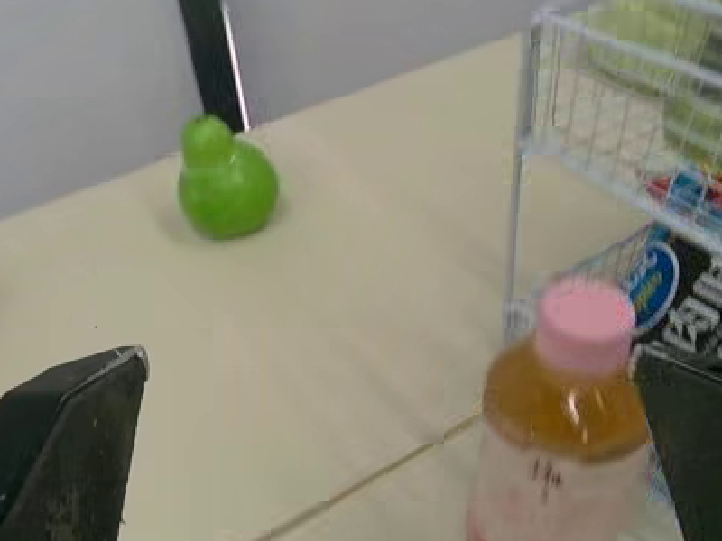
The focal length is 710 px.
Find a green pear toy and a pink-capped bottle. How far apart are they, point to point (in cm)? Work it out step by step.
Green pear toy: at (230, 186), depth ≈ 49.9 cm
Pink-capped bottle: at (567, 433), depth ≈ 22.9 cm
Difference across the image ≈ 19.3 cm
Depth difference = 49.9 − 22.9 = 27.0 cm
Straight-line distance = √(difference across the image² + depth difference²) = √(19.3² + 27.0²) = 33.2 cm
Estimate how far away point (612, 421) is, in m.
0.23
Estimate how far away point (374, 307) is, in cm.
45.3
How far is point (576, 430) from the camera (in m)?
0.23
